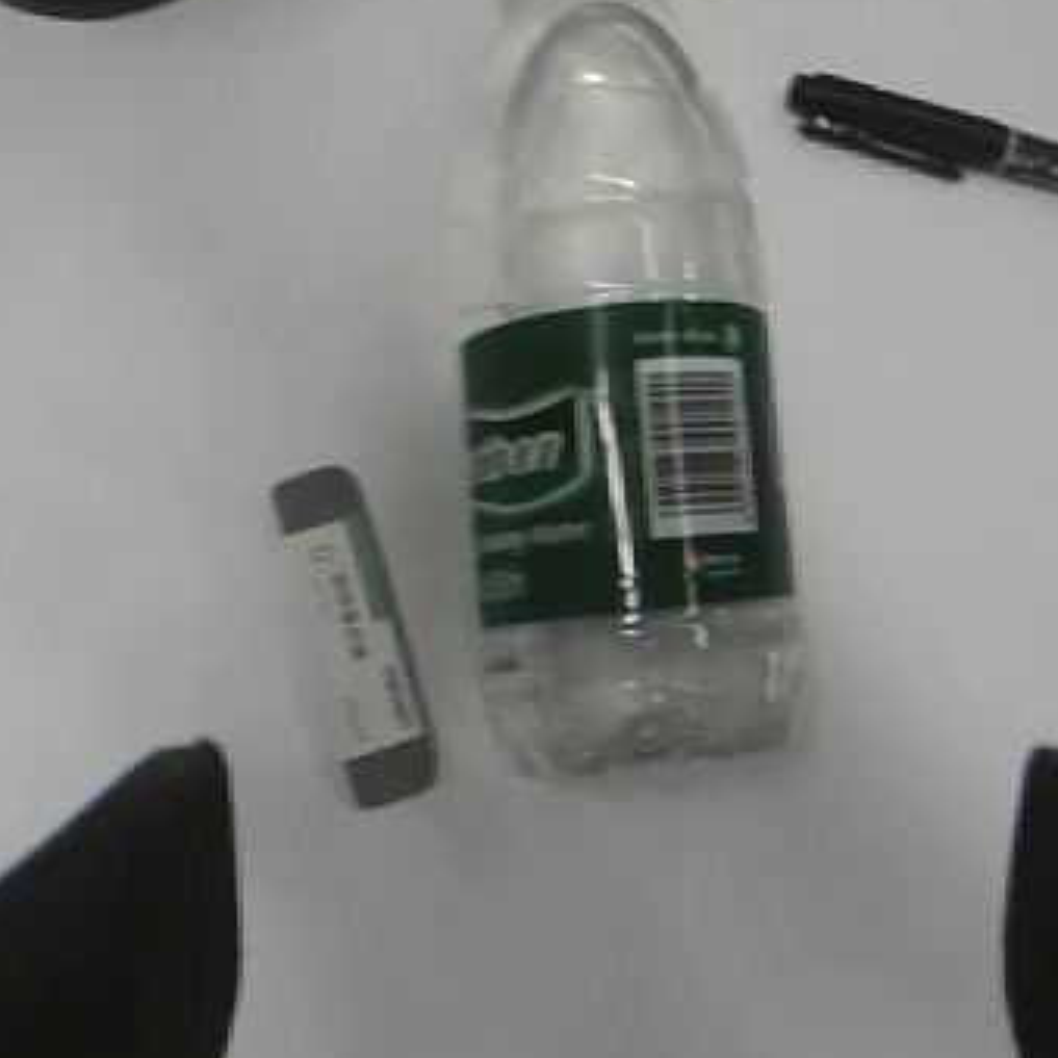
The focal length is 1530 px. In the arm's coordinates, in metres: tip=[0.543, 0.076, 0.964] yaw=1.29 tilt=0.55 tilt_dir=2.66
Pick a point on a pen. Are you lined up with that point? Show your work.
Pen: at (919, 135)
Where the gripper would land: (486, 760)
Error right in the picture: about 0.090 m
Error up in the picture: about 0.131 m
Picture right, in the arm's axes = (cos(yaw), sin(yaw)) = (cos(1.29), sin(1.29)) = (0.277, 0.961)
Picture up, in the arm's axes = (-sin(yaw), cos(yaw)) = (-0.961, 0.277)
Move = error right * picture right + error up * picture up = 0.090 * (0.277, 0.961) + 0.131 * (-0.961, 0.277) = (-0.101, 0.123) m
New position = tip + move = (0.543, 0.076) + (-0.101, 0.123) = (0.442, 0.199) m
Length of the move = sqrt((-0.101)^2 + 0.123^2) = 0.159 m
Lined up (within 0.02 m)? 0.159 >= 0.02, so no
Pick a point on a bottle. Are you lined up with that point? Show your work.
Bottle: at (616, 360)
Where the gripper would land: (486, 760)
Error right in the picture: about 0.018 m
Error up in the picture: about 0.068 m
Picture right, in the arm's axes = (cos(yaw), sin(yaw)) = (cos(1.29), sin(1.29)) = (0.277, 0.961)
Picture up, in the arm's axes = (-sin(yaw), cos(yaw)) = (-0.961, 0.277)
Move = error right * picture right + error up * picture up = 0.018 * (0.277, 0.961) + 0.068 * (-0.961, 0.277) = (-0.060, 0.036) m
New position = tip + move = (0.543, 0.076) + (-0.060, 0.036) = (0.483, 0.112) m
Length of the move = sqrt((-0.060)^2 + 0.036^2) = 0.070 m
Lined up (within 0.02 m)? 0.070 >= 0.02, so no
